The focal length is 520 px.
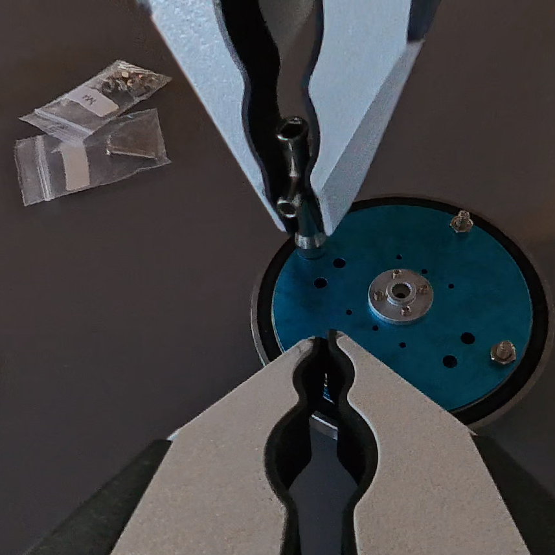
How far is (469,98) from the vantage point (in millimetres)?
261

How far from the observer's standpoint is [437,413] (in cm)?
9.6

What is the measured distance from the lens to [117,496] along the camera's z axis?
0.081 meters

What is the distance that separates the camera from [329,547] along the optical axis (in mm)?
141

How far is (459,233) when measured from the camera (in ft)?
0.580

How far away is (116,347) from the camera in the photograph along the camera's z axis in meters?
0.196

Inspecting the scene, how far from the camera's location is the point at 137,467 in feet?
0.287

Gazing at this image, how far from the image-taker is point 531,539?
0.066m

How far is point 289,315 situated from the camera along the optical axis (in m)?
0.165
